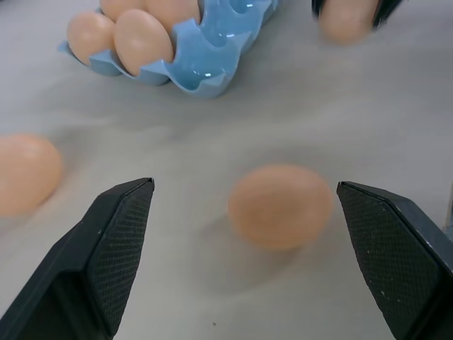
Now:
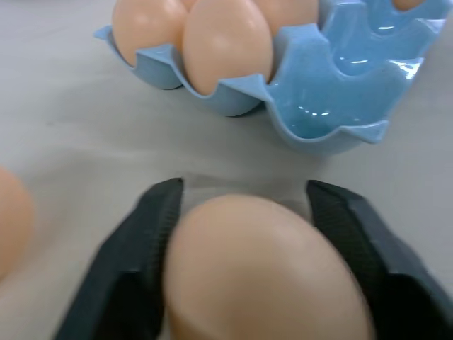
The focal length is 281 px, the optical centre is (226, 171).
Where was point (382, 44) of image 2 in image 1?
[243, 21]
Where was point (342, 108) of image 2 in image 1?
[217, 68]
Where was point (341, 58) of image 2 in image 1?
[219, 34]
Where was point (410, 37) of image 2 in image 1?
[257, 14]
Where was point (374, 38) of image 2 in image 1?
[237, 16]
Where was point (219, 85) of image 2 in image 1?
[141, 70]
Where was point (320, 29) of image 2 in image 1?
[201, 20]
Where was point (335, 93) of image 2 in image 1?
[212, 60]
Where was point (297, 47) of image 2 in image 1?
[182, 37]
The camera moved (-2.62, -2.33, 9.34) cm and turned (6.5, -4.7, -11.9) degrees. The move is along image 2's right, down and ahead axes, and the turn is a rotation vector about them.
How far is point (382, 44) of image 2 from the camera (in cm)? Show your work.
Match in image 1: (243, 21)
Lens distortion: small
Without the rotation = (243, 21) rotated by (-6.5, 4.7, 11.9) degrees = (291, 67)
Shift in x = 291 - 382 = -91 px
Pixels from centre = 291 - 226 = 65 px
Depth = (focal length * move right - pixels from centre * move ahead) / shift = (281 * (-2.62) - 65 * 9.34) / (-91) = (-736.22 - 607.1) / (-91) = -1343.32 / (-91) = 14.8 cm
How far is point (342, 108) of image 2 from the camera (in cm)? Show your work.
Match in image 1: (217, 68)
Lens distortion: small
Without the rotation = (217, 68) rotated by (-6.5, 4.7, 11.9) degrees = (257, 105)
Shift in x = 257 - 342 = -85 px
Pixels from centre = 257 - 226 = 31 px
Depth = (focal length * move right - pixels from centre * move ahead) / shift = (281 * (-2.62) - 31 * 9.34) / (-85) = (-736.22 - 289.54) / (-85) = -1025.76 / (-85) = 12.1 cm
